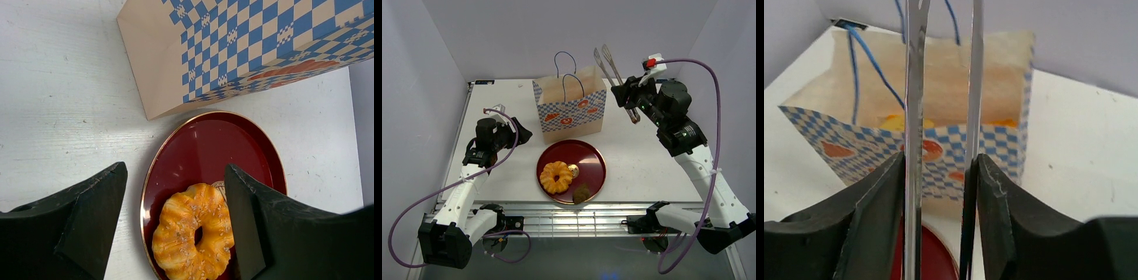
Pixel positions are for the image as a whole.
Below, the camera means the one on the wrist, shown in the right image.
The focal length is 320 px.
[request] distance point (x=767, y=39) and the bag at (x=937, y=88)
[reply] ~588 millimeters.
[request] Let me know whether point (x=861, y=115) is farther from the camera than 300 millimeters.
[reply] Yes.
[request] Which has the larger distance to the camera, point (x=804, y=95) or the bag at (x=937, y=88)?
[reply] The bag at (x=937, y=88).
